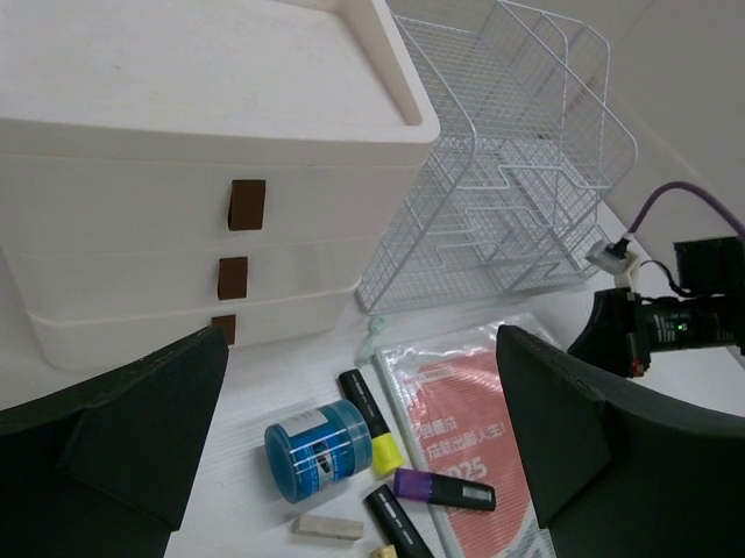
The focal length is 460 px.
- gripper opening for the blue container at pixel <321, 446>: 5.8 cm
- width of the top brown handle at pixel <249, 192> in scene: 2.0 cm
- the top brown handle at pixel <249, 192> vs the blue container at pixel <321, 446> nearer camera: the top brown handle
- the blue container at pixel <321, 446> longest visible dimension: 8.4 cm
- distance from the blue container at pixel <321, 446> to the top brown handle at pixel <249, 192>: 20.3 cm
